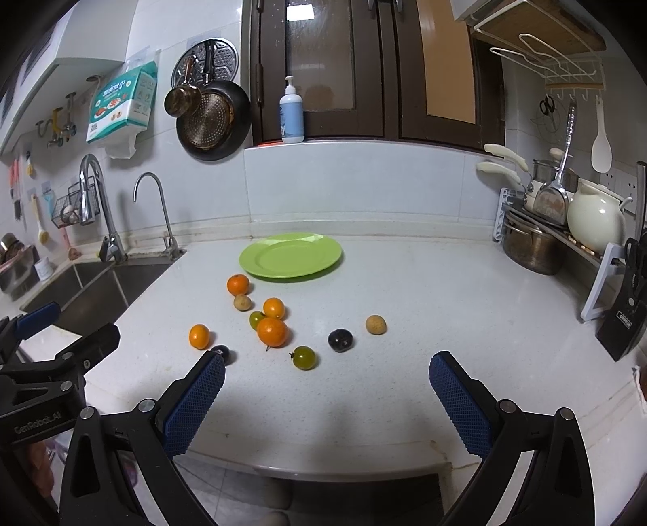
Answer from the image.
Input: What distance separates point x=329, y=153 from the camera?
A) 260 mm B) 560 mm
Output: B
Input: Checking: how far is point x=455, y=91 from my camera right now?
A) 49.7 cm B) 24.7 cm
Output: A
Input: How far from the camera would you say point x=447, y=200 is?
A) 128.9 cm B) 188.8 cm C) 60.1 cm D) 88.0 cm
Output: C
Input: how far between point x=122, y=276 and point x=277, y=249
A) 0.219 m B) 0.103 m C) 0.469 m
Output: C
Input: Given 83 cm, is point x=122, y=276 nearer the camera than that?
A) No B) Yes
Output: B
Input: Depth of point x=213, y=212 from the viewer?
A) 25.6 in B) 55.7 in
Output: A
